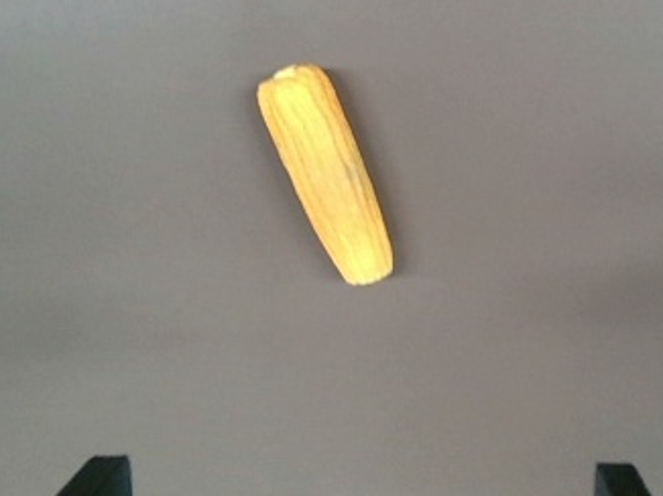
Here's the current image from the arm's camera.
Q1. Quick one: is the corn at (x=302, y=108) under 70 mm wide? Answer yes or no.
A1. Yes

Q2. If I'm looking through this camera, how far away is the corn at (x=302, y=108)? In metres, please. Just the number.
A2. 0.507

